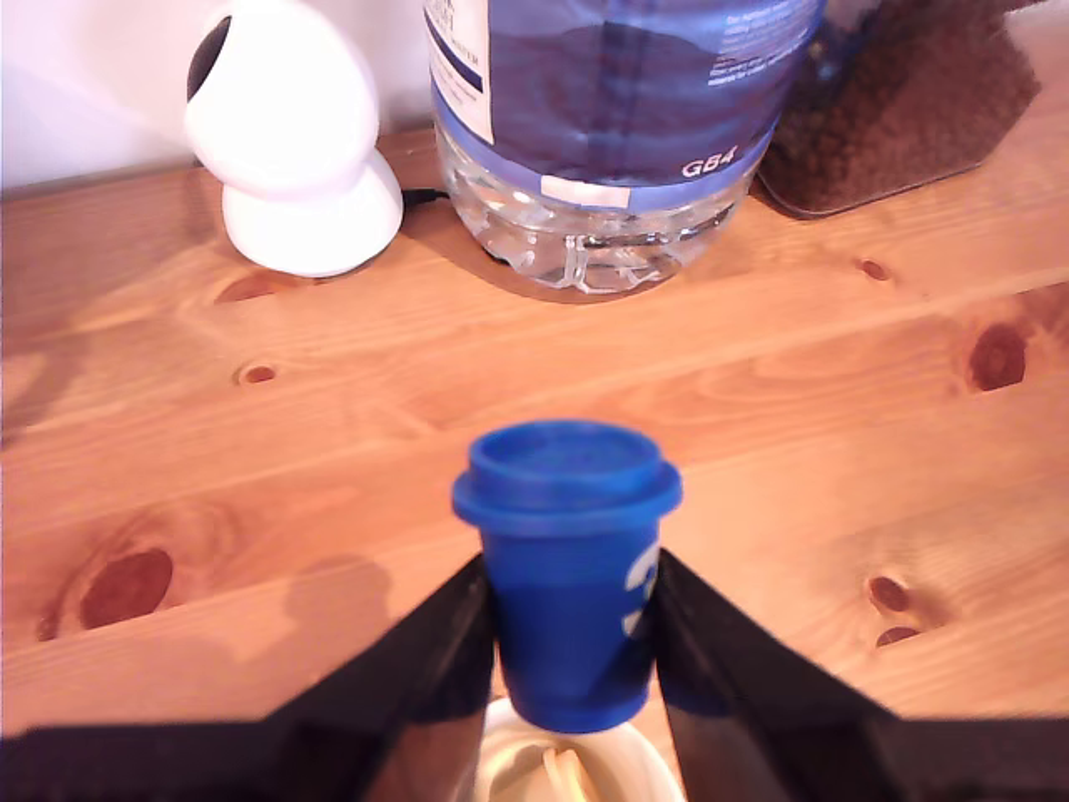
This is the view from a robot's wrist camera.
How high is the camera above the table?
Roughly 31.7 centimeters.
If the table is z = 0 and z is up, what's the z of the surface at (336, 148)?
Roughly 8.1 centimeters.
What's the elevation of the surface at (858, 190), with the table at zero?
Roughly 1.9 centimeters.
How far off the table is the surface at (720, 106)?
Roughly 12.6 centimeters.
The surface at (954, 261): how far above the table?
Roughly 0.0 centimeters.
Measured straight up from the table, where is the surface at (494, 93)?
Roughly 11.9 centimeters.
